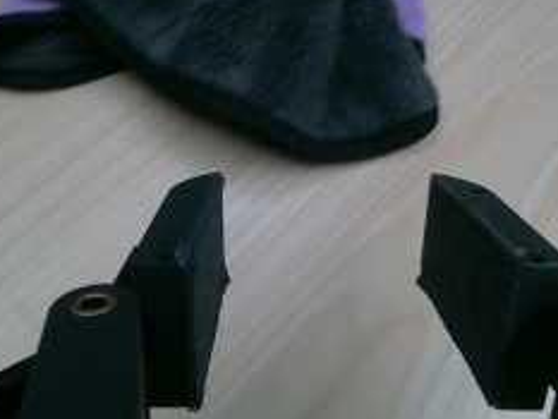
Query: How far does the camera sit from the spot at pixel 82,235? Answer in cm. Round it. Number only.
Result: 18
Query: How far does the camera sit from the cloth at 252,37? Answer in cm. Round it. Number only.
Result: 20
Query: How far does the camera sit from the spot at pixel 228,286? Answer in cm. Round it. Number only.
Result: 17
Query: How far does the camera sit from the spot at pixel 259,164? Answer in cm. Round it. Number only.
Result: 20
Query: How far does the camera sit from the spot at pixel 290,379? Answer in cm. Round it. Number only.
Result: 15
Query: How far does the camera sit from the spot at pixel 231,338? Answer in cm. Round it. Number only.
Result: 16
